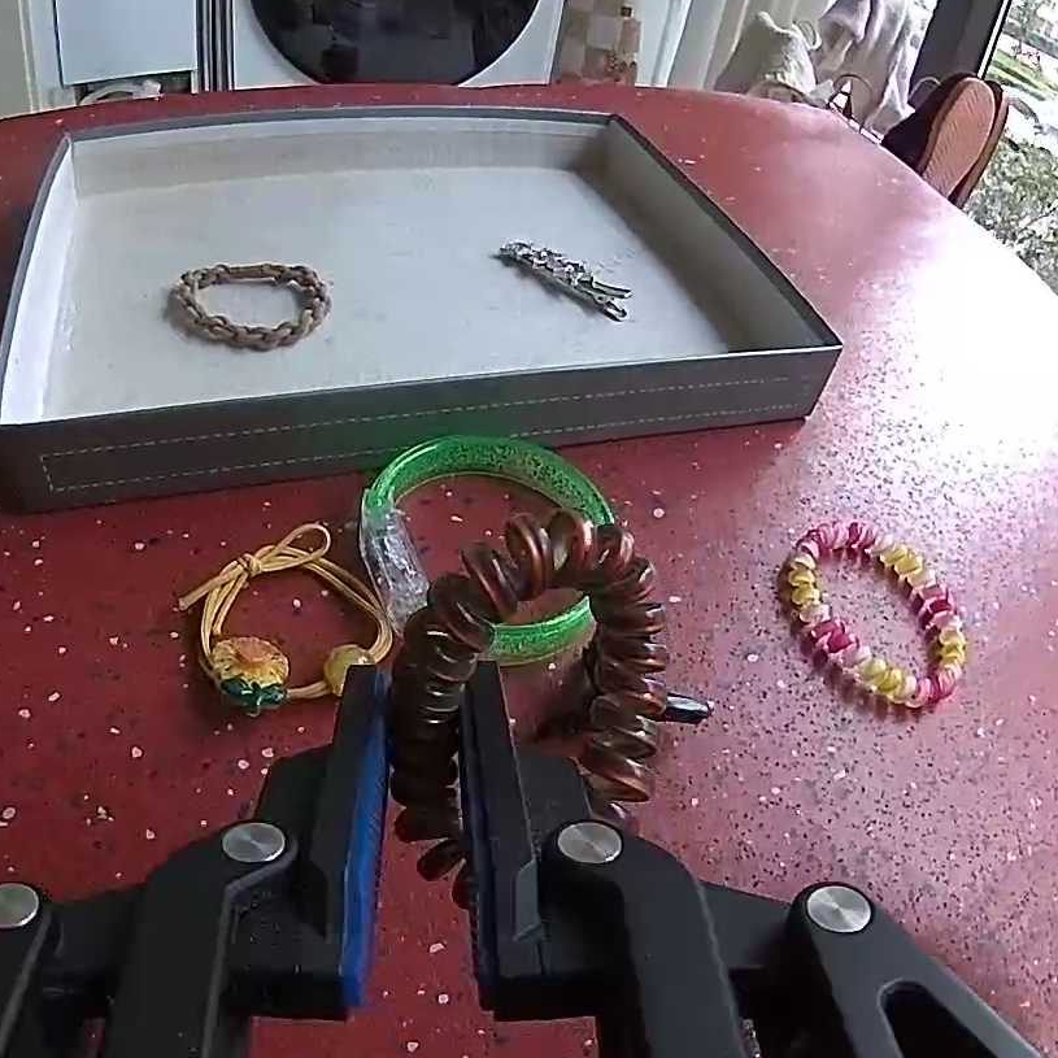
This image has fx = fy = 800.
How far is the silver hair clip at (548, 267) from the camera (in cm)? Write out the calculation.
Actual size ~ 5.8 cm
Edge pixels: (504, 245), (626, 305)
Apparent size = sqrt((626 - 504)**2 + (305 - 245)**2) = 136 px
Depth = focal length * actual size / apparent size = 800 * 5.8 / 136 = 34.1 cm
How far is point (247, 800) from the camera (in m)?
0.178
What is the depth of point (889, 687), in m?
0.205
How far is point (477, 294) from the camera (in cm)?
31.8
